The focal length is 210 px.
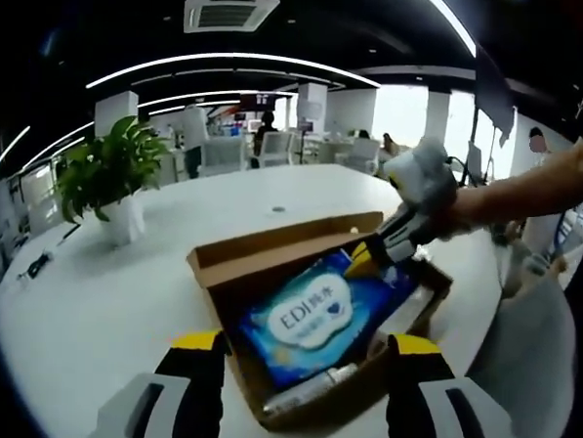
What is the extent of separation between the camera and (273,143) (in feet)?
8.448

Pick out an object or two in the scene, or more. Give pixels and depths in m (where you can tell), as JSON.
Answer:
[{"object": "white pot", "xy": [115, 212]}, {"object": "blue soft pack", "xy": [320, 315], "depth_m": 0.217}, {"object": "big white round table", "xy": [101, 305]}]

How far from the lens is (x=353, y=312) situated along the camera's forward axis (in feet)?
0.709

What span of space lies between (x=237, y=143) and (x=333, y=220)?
6.010 feet

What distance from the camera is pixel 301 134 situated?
3.526 meters

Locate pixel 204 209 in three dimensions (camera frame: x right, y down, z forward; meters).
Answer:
(-0.282, -0.035, 0.631)

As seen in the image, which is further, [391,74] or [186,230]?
[391,74]

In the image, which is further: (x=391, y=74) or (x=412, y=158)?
(x=391, y=74)

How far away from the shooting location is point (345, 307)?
0.221 metres

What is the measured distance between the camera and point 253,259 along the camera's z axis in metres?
0.328

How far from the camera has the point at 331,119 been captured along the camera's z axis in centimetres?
578.7

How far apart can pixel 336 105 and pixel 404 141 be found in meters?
2.516

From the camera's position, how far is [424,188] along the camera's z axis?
0.185m

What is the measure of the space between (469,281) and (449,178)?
0.334m

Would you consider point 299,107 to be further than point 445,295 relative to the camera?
Yes

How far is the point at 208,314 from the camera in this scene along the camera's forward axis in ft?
0.902

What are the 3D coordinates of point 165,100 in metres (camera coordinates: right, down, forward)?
(-3.781, -3.623, 4.580)

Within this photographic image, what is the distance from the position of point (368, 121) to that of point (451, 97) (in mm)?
2368
